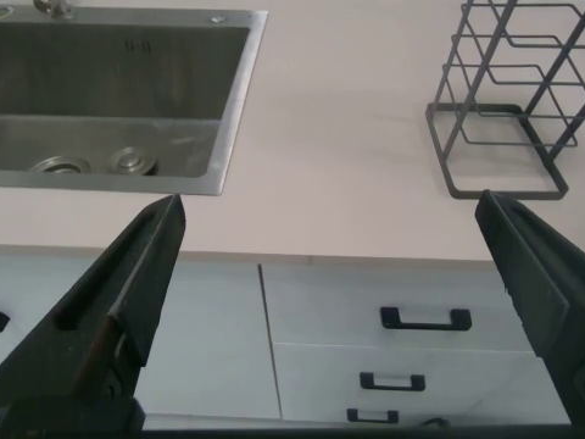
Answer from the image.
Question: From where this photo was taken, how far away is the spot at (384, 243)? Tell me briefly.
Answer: 36.3 centimeters.

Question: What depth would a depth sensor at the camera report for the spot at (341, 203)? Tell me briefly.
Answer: 39.5 centimeters, roughly.

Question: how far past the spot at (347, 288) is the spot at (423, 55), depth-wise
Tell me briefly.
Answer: The spot at (423, 55) is 17.0 centimeters farther back.

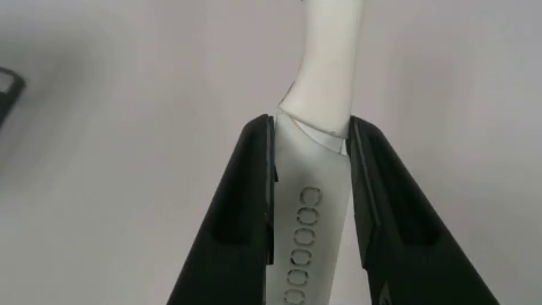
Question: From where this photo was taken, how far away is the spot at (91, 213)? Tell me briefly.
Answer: 29.8 centimeters.

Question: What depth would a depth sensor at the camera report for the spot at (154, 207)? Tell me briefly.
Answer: 29.6 centimeters, roughly.

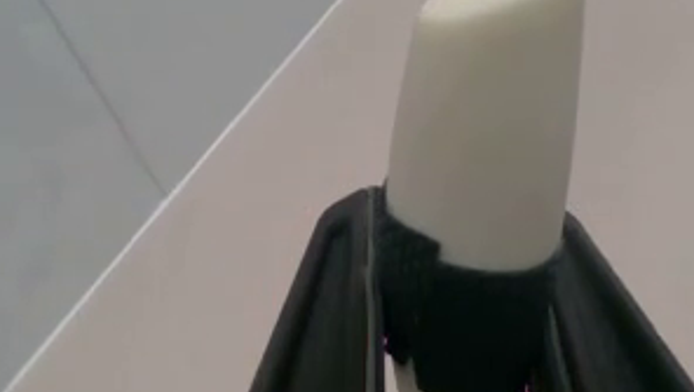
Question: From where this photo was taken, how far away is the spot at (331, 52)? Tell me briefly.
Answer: 80.6 centimeters.

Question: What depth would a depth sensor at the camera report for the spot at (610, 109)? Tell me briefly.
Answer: 59.7 centimeters, roughly.

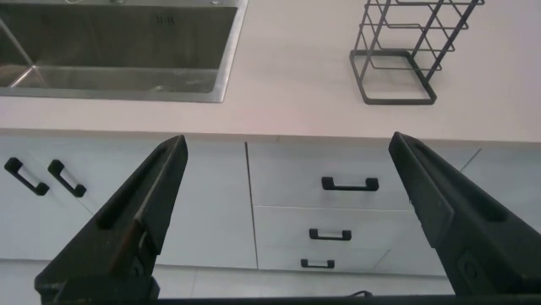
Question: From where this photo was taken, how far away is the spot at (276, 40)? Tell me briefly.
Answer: 58.2 centimeters.

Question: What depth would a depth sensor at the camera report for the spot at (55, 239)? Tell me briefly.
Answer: 83.4 centimeters, roughly.

